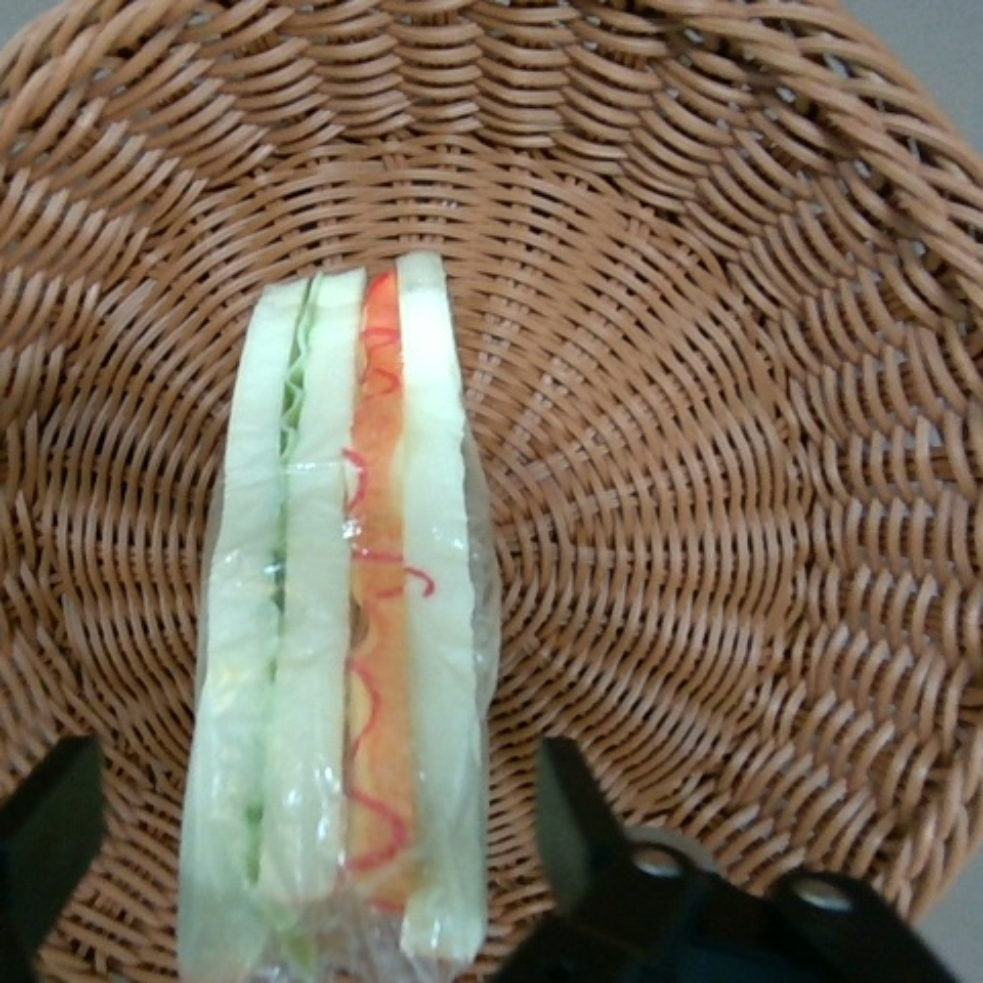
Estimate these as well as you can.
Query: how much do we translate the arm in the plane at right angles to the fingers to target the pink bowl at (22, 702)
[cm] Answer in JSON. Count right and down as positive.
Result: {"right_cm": null, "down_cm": null}
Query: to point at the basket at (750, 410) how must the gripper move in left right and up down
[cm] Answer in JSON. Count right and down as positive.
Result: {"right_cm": 11.1, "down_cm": -6.8}
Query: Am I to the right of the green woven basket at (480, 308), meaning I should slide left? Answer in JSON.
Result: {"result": null}
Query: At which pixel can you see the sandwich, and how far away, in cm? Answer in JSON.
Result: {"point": [336, 656], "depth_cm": 13.5}
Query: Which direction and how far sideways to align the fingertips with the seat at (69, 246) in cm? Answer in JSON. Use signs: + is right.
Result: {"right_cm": null}
